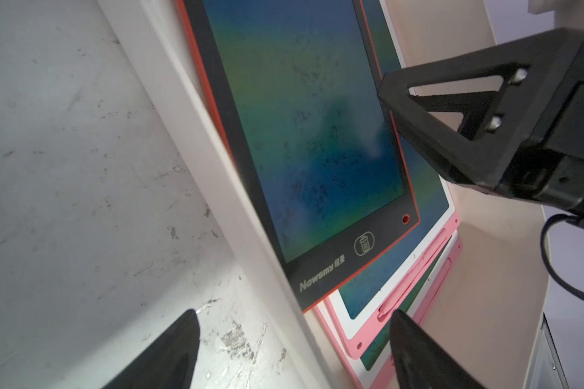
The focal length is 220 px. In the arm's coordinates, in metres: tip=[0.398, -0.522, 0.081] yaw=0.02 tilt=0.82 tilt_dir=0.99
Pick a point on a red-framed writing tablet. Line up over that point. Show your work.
Red-framed writing tablet: pixel (312, 138)
Where the gripper would land: (255, 295)
Error right in the picture: about 0.012 m
Error up in the picture: about 0.083 m
Picture right, in the arm's axes = (cos(yaw), sin(yaw)) = (cos(0.02), sin(0.02)) = (1.000, 0.020)
Picture up, in the arm's axes = (-sin(yaw), cos(yaw)) = (-0.020, 1.000)
Move = error right * picture right + error up * picture up = 0.012 * (1.000, 0.020) + 0.083 * (-0.020, 1.000) = (0.010, 0.083) m
Target = tip + move = (0.398, -0.522) + (0.010, 0.083) = (0.408, -0.439) m
Length of the move = sqrt(0.010^2 + 0.083^2) = 0.084 m
Lined up before moving (within 0.02 m)? 0.084 >= 0.02, so no
